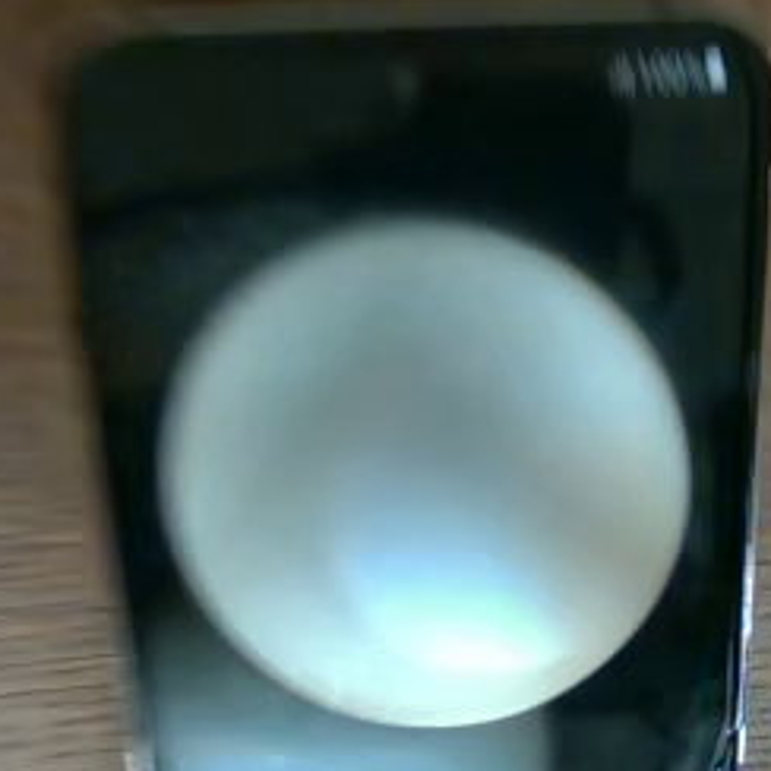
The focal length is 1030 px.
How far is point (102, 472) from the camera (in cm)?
11.9
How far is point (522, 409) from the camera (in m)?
0.11
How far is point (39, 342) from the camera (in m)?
0.12
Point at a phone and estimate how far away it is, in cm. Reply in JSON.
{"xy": [418, 197], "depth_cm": 10.8}
